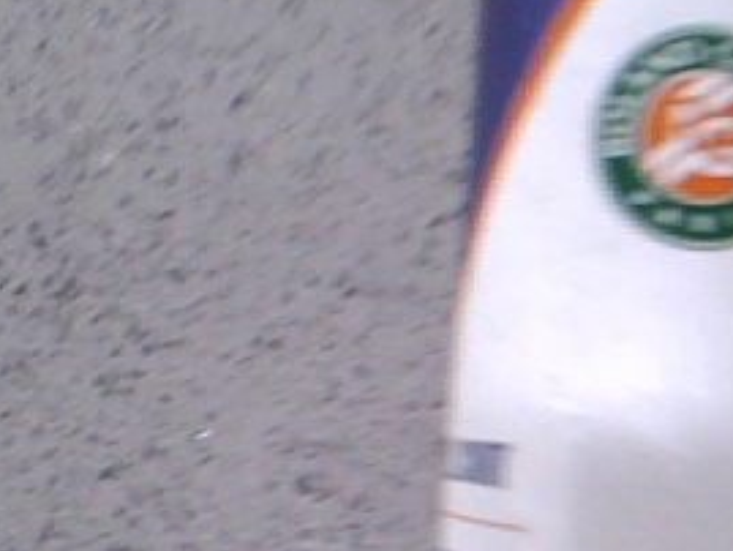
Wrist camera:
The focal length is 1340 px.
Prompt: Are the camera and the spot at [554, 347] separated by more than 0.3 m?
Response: No.

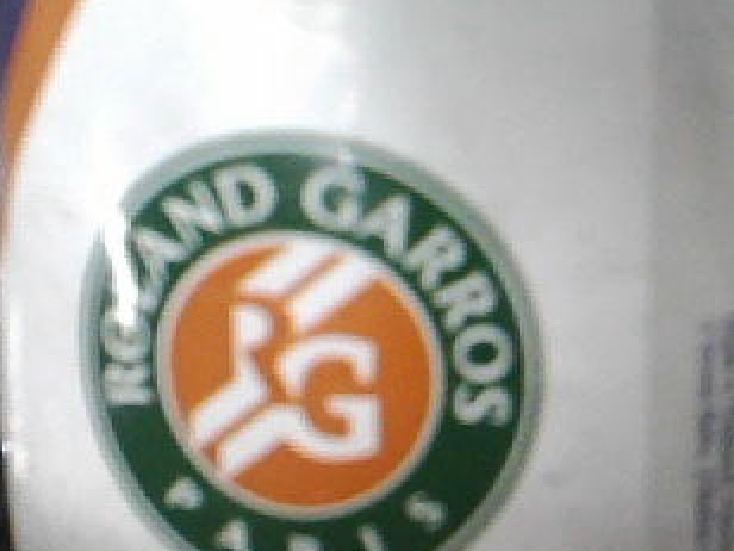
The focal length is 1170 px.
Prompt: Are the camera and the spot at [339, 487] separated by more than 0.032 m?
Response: Yes.

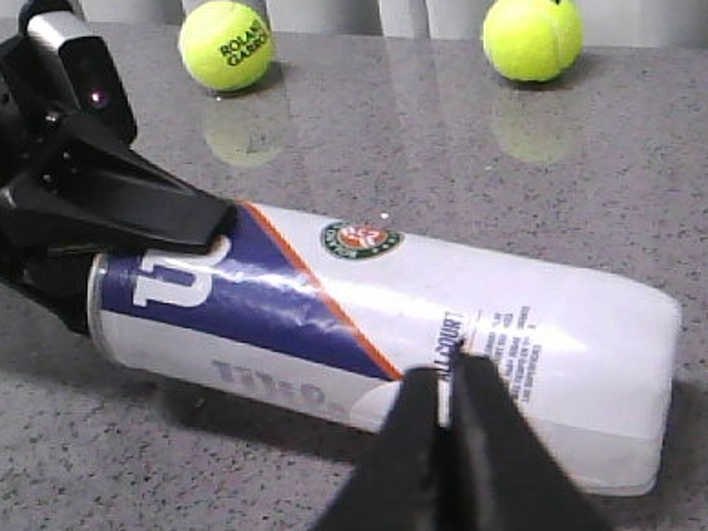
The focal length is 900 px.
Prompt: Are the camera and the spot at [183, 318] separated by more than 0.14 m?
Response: Yes.

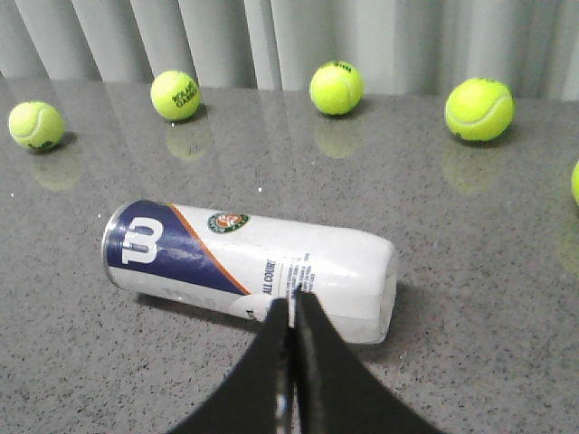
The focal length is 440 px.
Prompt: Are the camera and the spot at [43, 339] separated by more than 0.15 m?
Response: Yes.

